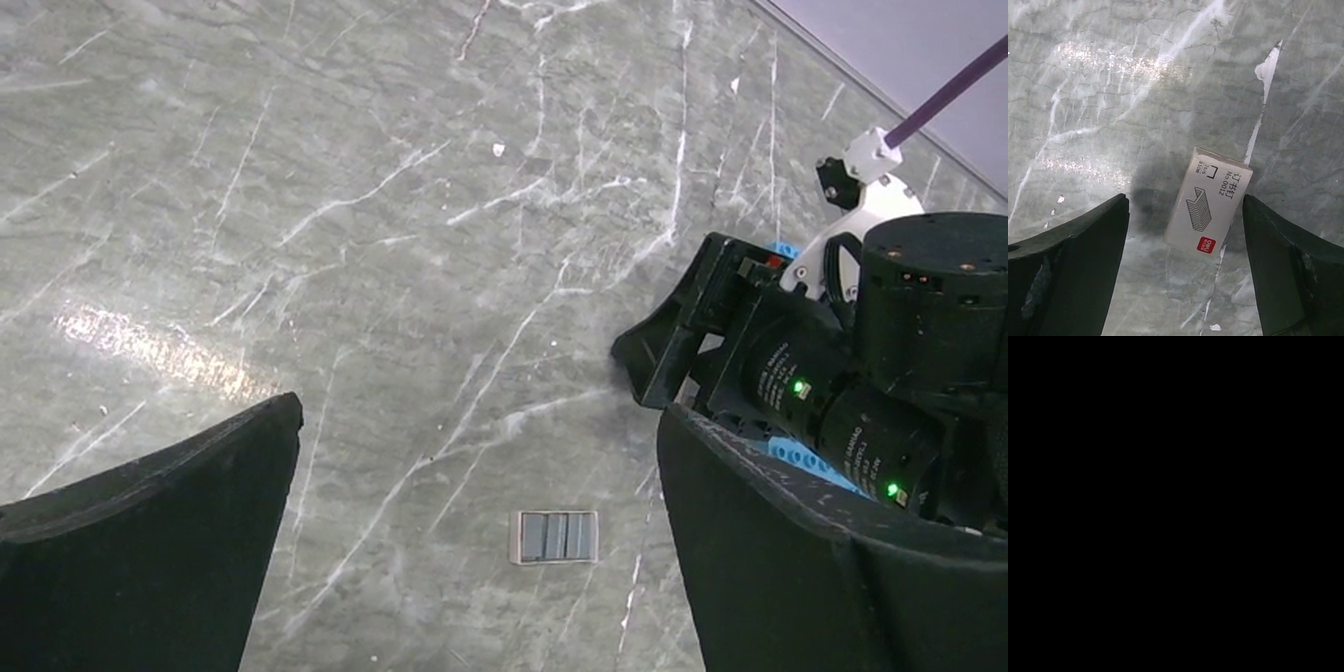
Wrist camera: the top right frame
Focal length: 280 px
I need the width of the small staple box at (1208,211). Report lengths in mm. Digits only.
31
how big is the small staple box at (1208,211) lengthwise
Report lengths in mm. Digits only.
53
What's the range from the camera to the small staple box at (1208,211)? Report lengths in mm. Digits only.
142
